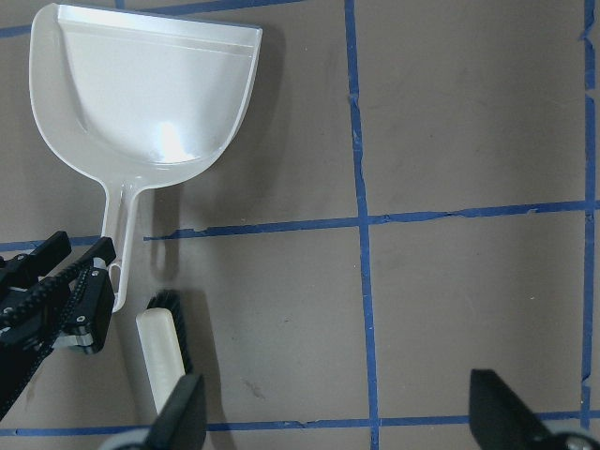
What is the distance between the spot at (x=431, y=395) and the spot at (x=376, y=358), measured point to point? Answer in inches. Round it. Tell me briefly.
Looks like 3 inches.

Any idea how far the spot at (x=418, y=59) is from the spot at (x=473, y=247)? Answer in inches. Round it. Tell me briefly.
I get 8 inches.

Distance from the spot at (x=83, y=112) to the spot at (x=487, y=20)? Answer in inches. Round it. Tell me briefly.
17 inches or so.

